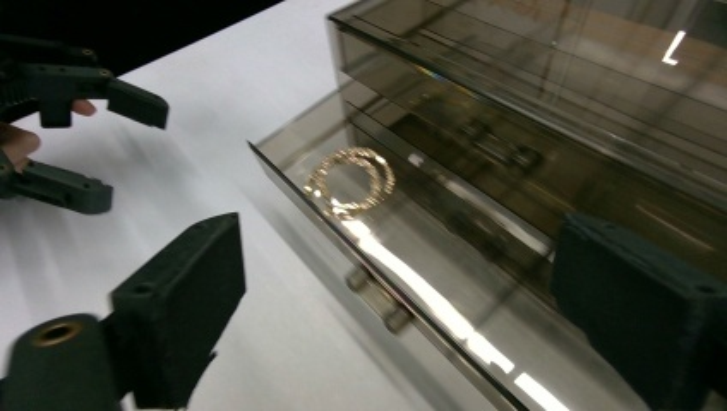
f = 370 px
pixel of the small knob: (376, 300)
